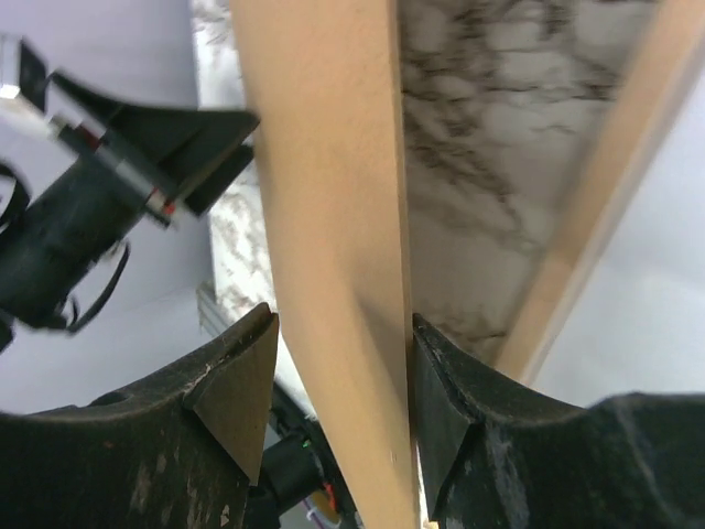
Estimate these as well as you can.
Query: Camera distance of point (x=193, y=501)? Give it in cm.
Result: I'd say 7.5 centimeters.
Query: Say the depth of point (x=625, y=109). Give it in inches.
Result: About 6.3 inches from the camera.
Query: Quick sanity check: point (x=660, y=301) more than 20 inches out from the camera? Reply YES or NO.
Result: NO
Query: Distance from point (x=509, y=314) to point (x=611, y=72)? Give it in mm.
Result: roughly 119 millimeters
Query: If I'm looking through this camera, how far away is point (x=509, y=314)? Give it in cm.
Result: About 22.6 centimeters from the camera.
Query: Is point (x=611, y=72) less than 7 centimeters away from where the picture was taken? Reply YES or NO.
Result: NO
